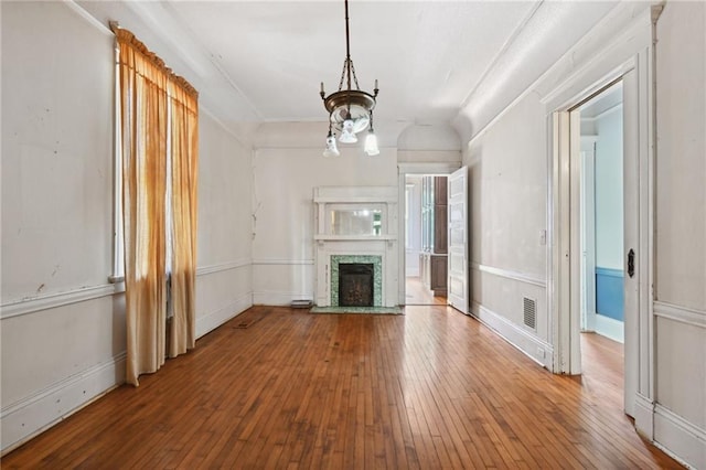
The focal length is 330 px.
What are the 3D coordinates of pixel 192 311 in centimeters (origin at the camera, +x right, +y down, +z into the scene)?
(-170, 81, 351)

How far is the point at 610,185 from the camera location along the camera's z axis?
4102 mm

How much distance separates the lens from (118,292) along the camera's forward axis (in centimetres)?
261

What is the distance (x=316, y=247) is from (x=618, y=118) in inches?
177

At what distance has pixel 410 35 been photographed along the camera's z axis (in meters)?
3.19

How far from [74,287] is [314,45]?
2920 mm

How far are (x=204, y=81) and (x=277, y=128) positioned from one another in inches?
73.2

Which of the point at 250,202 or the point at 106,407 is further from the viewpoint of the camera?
the point at 250,202

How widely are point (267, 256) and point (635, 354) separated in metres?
5.00

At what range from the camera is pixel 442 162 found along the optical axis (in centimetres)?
586

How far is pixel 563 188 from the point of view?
2.95m

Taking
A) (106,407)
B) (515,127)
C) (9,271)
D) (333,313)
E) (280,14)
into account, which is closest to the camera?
(9,271)

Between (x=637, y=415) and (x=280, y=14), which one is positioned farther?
(x=280, y=14)

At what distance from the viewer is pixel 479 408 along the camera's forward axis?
2.32m

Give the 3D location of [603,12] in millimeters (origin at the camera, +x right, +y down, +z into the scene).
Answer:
(1758, -1557, 2324)

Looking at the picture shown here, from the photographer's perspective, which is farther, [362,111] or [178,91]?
[178,91]

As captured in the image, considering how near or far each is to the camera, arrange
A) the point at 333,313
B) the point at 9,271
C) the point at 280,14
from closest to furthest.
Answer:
1. the point at 9,271
2. the point at 280,14
3. the point at 333,313

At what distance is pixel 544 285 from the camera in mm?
3127

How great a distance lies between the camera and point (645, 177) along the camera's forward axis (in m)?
2.00

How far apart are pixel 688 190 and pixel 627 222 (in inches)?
17.3

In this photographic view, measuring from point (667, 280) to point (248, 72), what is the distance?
4248mm

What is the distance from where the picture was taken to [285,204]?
5.84m

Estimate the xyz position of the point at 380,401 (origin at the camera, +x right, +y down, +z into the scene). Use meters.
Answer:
(0.20, 1.21, 2.42)
